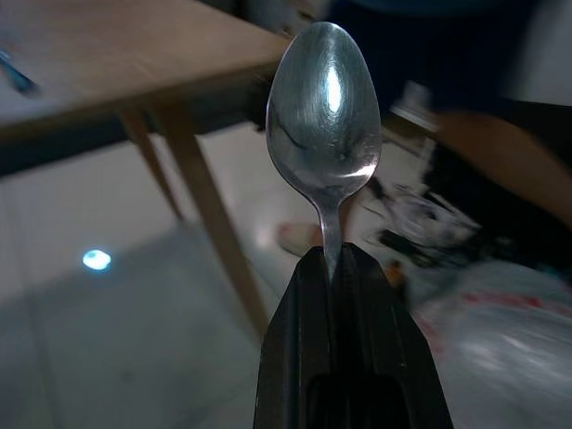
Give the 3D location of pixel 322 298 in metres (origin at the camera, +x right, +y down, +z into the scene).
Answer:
(0.008, 0.017, 0.078)

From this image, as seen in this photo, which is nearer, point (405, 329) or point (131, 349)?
point (405, 329)

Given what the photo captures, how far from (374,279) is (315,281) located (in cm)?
1.3

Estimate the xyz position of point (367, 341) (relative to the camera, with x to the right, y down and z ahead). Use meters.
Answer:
(0.015, 0.023, 0.070)

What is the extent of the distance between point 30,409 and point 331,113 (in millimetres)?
981

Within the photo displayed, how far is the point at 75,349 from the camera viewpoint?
0.889 m

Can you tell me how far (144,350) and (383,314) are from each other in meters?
0.929

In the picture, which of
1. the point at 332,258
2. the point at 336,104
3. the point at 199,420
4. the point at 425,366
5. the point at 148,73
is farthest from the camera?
the point at 199,420

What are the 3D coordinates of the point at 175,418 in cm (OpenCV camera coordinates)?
(-22.9, 42.2, 79.5)

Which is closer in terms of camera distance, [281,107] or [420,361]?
[420,361]

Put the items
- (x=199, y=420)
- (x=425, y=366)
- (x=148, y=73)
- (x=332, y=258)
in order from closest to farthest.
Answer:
1. (x=425, y=366)
2. (x=332, y=258)
3. (x=148, y=73)
4. (x=199, y=420)

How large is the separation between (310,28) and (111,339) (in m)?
0.951

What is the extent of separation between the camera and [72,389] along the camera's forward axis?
830mm

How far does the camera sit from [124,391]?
826 millimetres

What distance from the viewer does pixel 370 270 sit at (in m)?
0.088

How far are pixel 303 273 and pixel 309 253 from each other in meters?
0.012

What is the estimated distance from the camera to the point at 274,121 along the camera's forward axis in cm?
12.8

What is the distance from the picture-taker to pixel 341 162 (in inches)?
4.81

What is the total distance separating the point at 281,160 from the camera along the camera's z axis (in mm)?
128

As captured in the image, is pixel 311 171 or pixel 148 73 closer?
pixel 311 171

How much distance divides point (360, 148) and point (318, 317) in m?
0.069

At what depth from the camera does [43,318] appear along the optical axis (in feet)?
3.135

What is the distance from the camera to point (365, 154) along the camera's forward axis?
0.413ft
